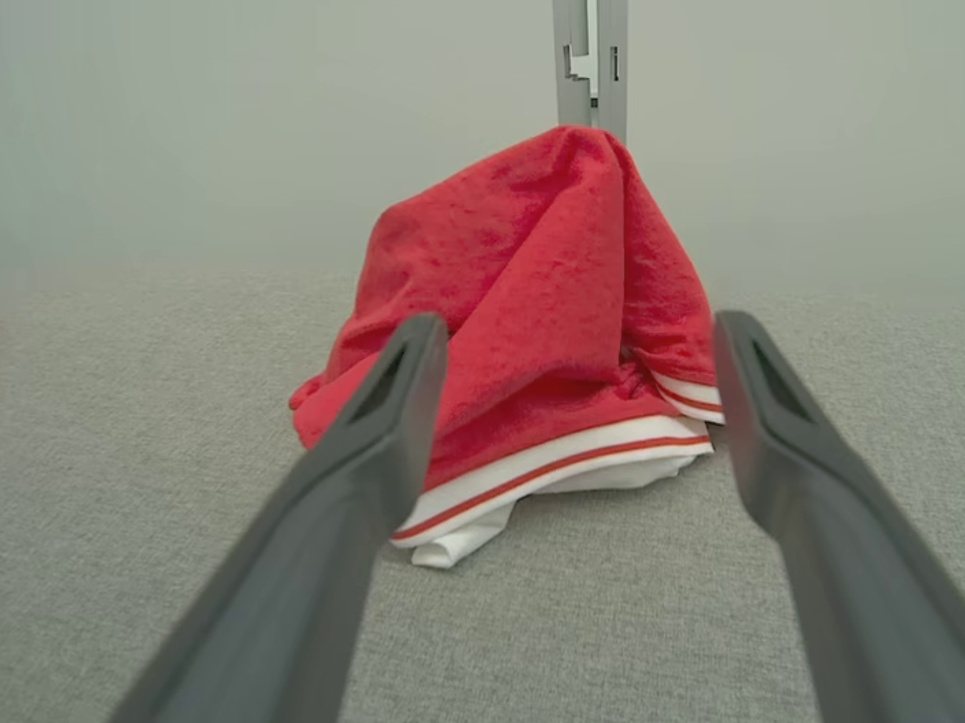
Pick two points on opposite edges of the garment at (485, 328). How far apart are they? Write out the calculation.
Physical size ≈ 13.3 cm
Edge pixels: (422, 193), (561, 489)
Size in the image = √((561 - 422)² + (489 - 193)²) = 327 px
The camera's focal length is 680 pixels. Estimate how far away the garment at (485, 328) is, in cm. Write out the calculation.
Depth = focal length × physical size / size in the image = 680 × 13.3 / 327 = 27.7 cm
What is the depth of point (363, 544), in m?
0.078
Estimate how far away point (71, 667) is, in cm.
23.7
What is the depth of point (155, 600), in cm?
26.0
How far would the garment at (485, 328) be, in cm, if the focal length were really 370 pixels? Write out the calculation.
Depth = focal length × physical size / size in the image = 370 × 13.3 / 327 = 15.0 cm
